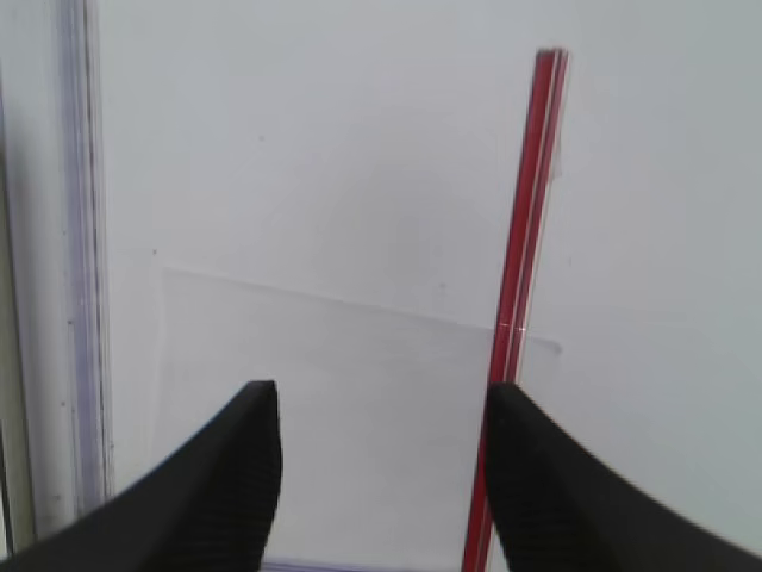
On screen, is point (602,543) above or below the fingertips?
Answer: below
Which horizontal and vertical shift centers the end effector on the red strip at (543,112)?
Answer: 2.2 in to the right, 2.0 in up
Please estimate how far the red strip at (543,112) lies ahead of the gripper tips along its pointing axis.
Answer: 4.3 in
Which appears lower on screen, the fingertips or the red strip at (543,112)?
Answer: the fingertips
